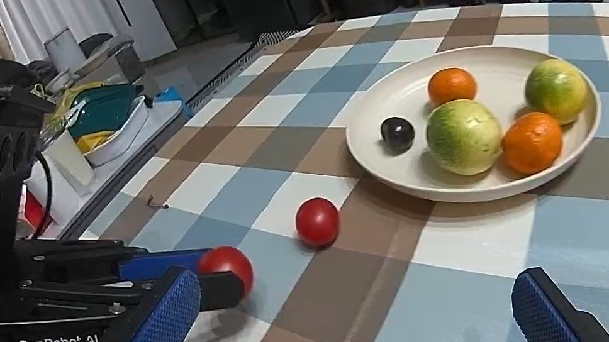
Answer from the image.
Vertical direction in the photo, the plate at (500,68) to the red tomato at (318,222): down.
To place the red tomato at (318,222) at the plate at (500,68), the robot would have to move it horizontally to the right in the image.
